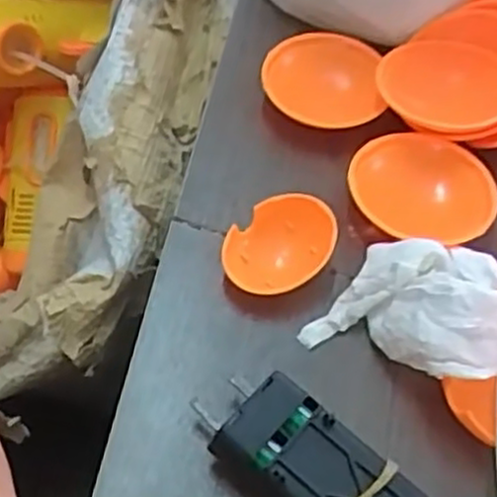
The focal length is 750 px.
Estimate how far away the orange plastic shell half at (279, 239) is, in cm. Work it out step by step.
Opposite edges: (222, 245), (336, 245)
Real span ≈ 4.3 cm
Span in pixels = 336 - 222 = 114 px
Depth = focal length × real span / span in pixels = 750 × 4.3 / 114 = 28.3 cm
